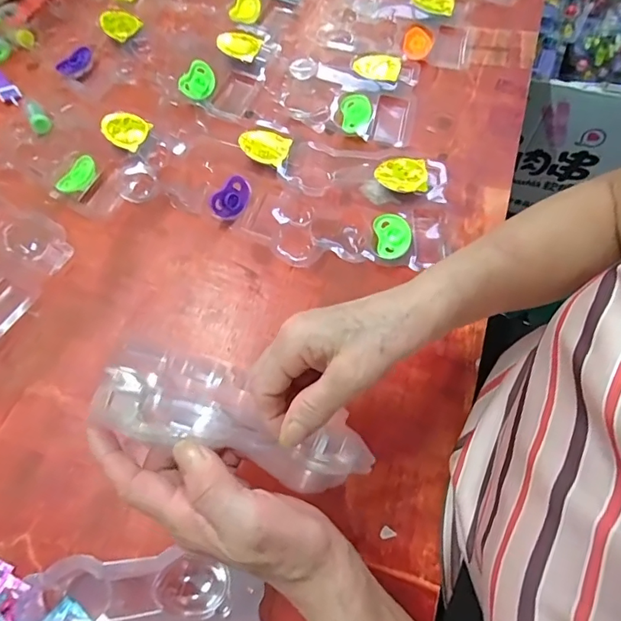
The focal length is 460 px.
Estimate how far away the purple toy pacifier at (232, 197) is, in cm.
46.8
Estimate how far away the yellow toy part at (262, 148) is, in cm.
48.8
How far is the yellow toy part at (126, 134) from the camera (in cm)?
50.2
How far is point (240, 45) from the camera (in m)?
0.536
